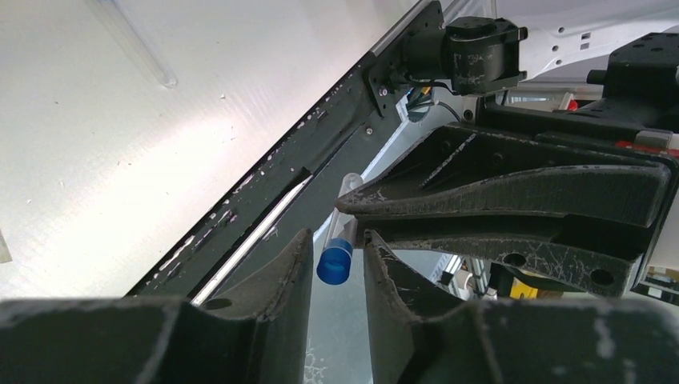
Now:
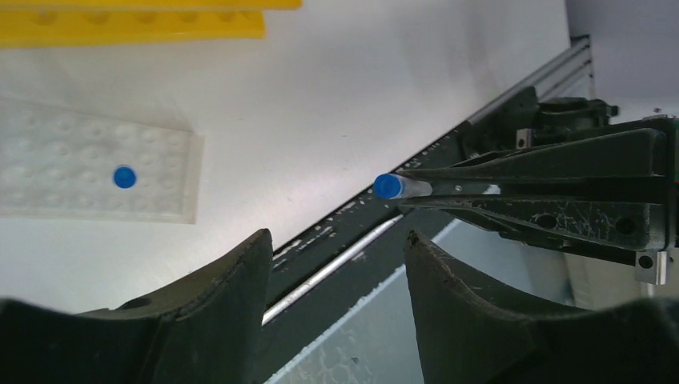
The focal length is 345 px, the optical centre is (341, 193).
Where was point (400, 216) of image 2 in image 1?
[310, 177]
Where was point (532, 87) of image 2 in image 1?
[436, 1]
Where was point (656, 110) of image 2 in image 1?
[550, 17]
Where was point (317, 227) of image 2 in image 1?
[212, 215]
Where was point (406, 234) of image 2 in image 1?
[319, 193]
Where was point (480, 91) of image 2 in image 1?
[381, 13]
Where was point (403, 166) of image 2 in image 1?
[305, 120]
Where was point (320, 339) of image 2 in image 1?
hidden
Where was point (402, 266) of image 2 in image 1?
[320, 228]
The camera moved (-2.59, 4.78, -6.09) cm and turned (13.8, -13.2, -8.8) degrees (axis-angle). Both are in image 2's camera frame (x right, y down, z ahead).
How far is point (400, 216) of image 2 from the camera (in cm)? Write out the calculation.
Same point in image 1: (310, 177)
Lens distortion: small
With the camera's turn undone = (310, 177) rotated by (-13.8, 13.2, 8.8) degrees = (386, 263)
Shift in y = 263 - 216 = 47 px
Pixels from centre = 263 - 193 = 70 px
Depth = (focal length · move down - pixels from centre · move ahead) / shift = (345 · 4.78 - 70 · (-6.09)) / 47 = (1649.1 - (-426.3)) / 47 = 2075.4 / 47 = 44.2 cm
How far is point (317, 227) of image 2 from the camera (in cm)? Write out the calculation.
Same point in image 1: (212, 215)
Lens distortion: small
With the camera's turn undone = (212, 215) rotated by (-13.8, 13.2, 8.8) degrees = (286, 284)
Shift in y = 284 - 227 = 57 px
Pixels from centre = 284 - 193 = 91 px
Depth = (focal length · move down - pixels from centre · move ahead) / shift = (345 · 4.78 - 91 · (-6.09)) / 57 = (1649.1 - (-554.19)) / 57 = 2203.29 / 57 = 38.7 cm
